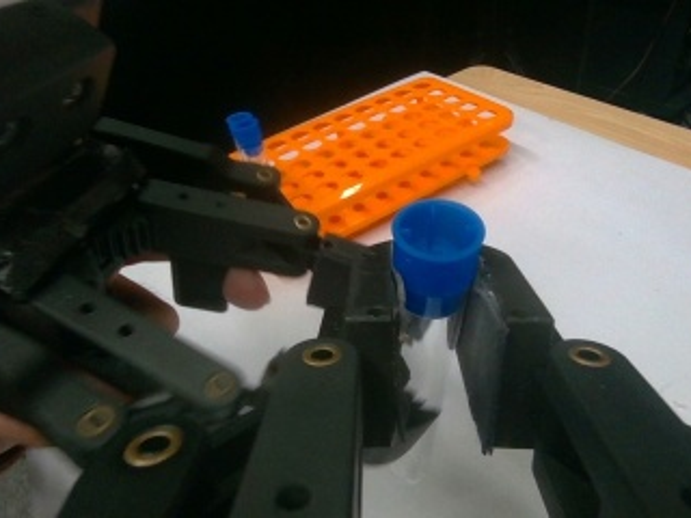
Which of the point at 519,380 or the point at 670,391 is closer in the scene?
the point at 519,380

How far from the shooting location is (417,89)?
0.448 m

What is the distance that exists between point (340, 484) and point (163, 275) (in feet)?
1.165

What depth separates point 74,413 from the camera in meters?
0.092

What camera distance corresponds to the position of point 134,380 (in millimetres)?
100

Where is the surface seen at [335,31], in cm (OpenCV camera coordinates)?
(-2.0, -53.6, 110.3)

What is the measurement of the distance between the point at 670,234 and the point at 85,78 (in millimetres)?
351

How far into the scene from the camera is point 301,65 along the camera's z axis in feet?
3.496

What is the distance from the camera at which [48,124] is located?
0.128 metres

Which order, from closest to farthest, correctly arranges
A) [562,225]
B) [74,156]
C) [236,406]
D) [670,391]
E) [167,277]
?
[236,406] → [74,156] → [670,391] → [562,225] → [167,277]

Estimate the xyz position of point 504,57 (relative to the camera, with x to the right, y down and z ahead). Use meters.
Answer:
(0.520, -0.659, 1.488)

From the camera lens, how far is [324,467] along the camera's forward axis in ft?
0.161

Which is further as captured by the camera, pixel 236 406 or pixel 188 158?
pixel 188 158

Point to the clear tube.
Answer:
(432,324)

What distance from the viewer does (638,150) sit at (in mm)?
420

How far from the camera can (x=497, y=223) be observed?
13.97 inches

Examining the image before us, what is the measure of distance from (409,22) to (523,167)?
40.96 inches

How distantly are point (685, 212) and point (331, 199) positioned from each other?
261 mm
